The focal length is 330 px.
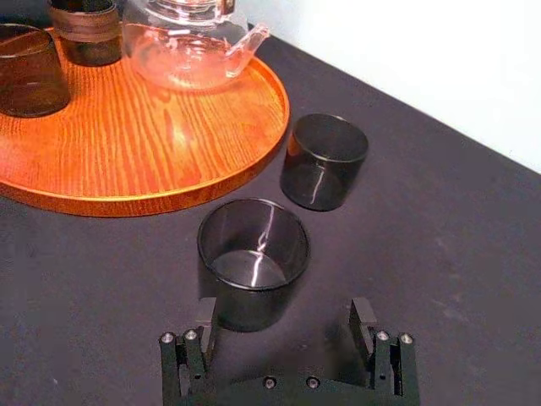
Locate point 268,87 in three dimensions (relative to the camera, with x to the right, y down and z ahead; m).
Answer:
(-0.005, -0.152, 0.417)

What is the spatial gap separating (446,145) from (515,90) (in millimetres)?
90

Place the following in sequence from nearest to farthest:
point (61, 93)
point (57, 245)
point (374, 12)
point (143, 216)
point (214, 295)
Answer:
1. point (214, 295)
2. point (57, 245)
3. point (143, 216)
4. point (61, 93)
5. point (374, 12)

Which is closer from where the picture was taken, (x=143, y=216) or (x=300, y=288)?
(x=300, y=288)

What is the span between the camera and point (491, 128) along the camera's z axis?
0.407 metres

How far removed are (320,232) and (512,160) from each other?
291 millimetres

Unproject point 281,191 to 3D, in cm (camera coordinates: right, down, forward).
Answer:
(0.9, -1.5, 30.3)

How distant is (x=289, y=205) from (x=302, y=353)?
126mm

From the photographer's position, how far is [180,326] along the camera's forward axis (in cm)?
20.7

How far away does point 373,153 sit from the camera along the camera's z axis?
36.3cm

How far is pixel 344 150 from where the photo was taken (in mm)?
306

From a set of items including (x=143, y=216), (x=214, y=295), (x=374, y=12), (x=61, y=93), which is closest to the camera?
(x=214, y=295)

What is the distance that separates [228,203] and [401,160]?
23.1 cm

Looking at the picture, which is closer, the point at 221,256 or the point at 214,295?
the point at 214,295

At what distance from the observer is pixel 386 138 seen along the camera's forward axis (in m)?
0.388

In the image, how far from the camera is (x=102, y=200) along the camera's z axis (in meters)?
0.240

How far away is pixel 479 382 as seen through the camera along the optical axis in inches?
8.32

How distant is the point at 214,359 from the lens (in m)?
0.197

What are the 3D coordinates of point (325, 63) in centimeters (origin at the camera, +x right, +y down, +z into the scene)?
(8.1, -22.1, 50.5)

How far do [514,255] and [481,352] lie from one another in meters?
0.114

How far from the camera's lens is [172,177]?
29.0 cm

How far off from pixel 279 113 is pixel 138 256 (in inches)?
8.96

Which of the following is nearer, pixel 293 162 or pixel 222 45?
pixel 293 162
